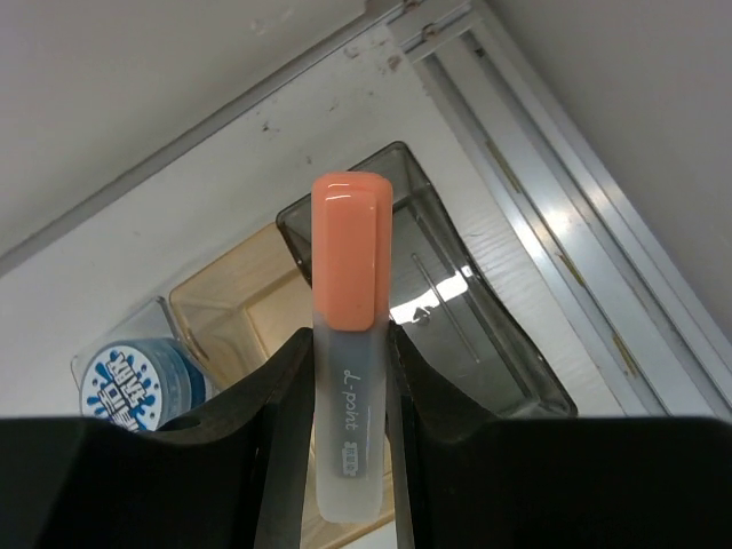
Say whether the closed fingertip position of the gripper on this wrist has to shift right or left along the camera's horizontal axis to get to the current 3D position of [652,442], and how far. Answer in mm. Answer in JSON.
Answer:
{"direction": "right", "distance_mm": 26}

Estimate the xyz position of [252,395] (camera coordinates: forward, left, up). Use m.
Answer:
(0.089, 0.023, -0.023)

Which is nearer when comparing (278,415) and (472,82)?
(278,415)

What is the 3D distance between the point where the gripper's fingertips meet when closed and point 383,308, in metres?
0.024

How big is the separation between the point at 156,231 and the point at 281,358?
0.930ft

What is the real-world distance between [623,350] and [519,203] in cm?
11.2

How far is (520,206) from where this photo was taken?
300 mm

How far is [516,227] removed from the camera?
29.5 centimetres

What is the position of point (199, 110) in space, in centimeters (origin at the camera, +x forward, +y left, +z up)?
(35.6, 13.4, 13.3)

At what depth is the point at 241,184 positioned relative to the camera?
33.3 cm

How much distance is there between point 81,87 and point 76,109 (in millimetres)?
19

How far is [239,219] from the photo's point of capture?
0.329m

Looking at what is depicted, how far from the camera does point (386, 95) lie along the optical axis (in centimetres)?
31.5

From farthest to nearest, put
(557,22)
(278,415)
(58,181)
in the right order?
(58,181), (557,22), (278,415)

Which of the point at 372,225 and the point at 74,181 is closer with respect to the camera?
the point at 372,225

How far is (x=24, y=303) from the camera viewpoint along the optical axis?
0.381m

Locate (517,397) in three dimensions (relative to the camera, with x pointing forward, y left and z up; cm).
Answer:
(26.2, -8.7, -7.0)

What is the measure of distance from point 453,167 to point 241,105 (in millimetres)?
183

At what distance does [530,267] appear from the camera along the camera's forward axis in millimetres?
273

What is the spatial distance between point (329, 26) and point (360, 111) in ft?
0.263

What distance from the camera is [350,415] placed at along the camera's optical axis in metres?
0.137

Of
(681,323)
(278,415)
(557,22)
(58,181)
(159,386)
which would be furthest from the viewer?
(58,181)

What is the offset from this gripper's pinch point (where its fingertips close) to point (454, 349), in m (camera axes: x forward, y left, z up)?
(0.126, -0.058, -0.024)

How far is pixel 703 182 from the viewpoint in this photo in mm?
240

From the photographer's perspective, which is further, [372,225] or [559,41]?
[559,41]

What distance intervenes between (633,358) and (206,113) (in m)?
0.352

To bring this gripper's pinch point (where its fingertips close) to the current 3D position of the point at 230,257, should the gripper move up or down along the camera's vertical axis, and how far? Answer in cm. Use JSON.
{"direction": "up", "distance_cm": 3.0}
